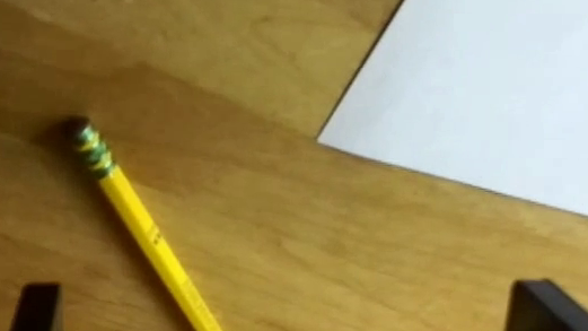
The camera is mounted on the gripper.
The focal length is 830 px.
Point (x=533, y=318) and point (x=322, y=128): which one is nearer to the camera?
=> point (x=533, y=318)
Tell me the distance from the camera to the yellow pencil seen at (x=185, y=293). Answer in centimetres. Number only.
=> 23
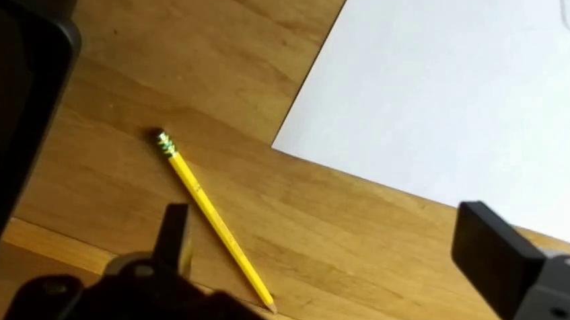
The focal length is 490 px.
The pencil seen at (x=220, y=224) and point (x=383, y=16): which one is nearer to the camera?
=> point (x=383, y=16)
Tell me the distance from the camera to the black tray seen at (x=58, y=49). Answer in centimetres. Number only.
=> 16
